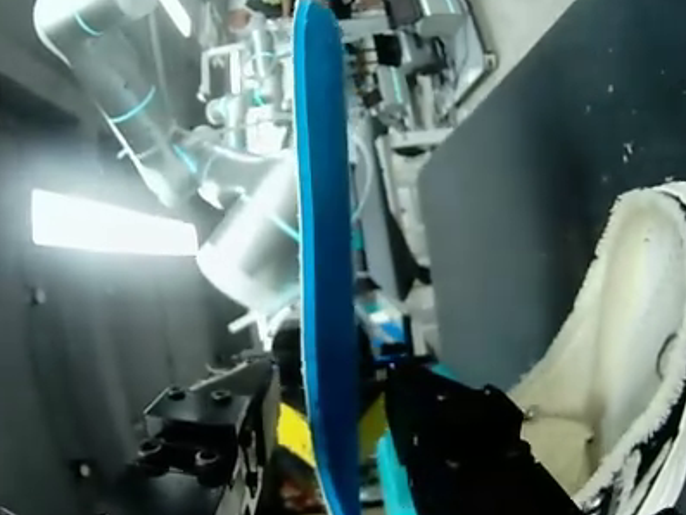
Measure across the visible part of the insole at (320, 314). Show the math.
Real size ≈ 1.1 cm
Opposite edges: (301, 316), (354, 313)
Apparent size = √((354 - 301)² + (316 - 313)²) = 53 px
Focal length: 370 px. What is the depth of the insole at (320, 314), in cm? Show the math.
Depth = focal length × real size / apparent size = 370 × 1.1 / 53 = 7.7 cm
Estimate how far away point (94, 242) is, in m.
1.896
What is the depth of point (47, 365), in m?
1.974
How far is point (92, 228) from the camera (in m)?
1.886
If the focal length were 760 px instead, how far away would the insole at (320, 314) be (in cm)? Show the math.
Depth = focal length × real size / apparent size = 760 × 1.1 / 53 = 15.8 cm
